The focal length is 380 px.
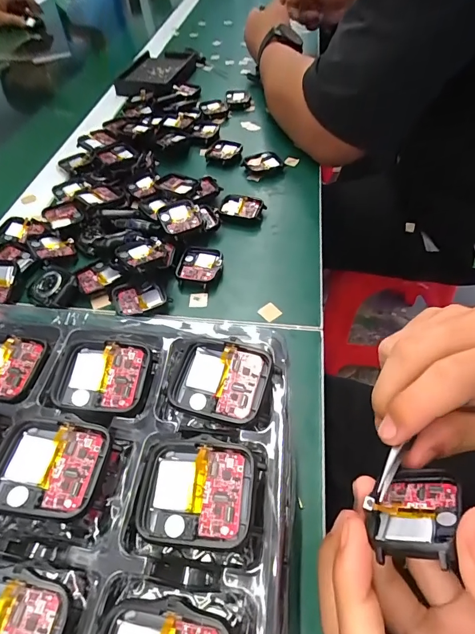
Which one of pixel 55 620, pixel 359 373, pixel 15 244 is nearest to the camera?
pixel 55 620

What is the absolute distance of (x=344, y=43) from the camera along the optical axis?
384 mm

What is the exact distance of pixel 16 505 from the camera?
14.2 centimetres

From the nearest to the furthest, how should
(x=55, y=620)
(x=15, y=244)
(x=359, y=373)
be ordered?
(x=55, y=620), (x=15, y=244), (x=359, y=373)

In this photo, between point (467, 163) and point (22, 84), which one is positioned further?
point (22, 84)

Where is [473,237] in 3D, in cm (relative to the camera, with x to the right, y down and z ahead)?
(38.6, -13.0, 63.0)

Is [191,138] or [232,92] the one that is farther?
[232,92]

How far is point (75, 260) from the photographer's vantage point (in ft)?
1.19

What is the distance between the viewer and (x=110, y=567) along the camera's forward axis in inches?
5.62

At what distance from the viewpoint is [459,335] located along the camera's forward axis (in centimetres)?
18.9

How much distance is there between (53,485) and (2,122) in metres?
2.01

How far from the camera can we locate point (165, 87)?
1.905 feet

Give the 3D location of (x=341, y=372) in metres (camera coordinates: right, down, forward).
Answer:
(0.308, 0.164, 1.144)

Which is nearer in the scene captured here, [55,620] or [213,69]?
[55,620]

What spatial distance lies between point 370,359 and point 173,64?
2.746 feet

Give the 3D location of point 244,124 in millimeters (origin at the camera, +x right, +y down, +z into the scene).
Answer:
(10, -266, 533)

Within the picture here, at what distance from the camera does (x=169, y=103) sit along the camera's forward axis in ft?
1.82

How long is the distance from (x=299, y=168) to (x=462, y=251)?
37.3cm

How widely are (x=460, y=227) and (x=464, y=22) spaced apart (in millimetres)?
360

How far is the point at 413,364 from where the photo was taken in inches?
7.35

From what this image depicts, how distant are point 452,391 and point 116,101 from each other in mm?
628

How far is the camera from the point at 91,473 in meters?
0.15

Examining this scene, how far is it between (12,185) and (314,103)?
4.920 ft
